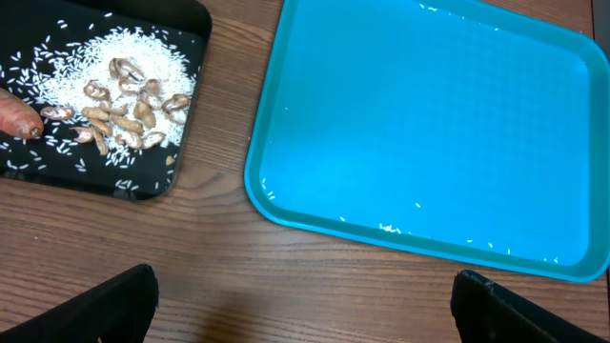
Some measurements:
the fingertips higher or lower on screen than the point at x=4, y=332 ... higher
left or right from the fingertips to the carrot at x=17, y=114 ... left
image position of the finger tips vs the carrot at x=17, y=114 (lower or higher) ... lower
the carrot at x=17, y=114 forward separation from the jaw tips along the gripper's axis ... 6.7 inches
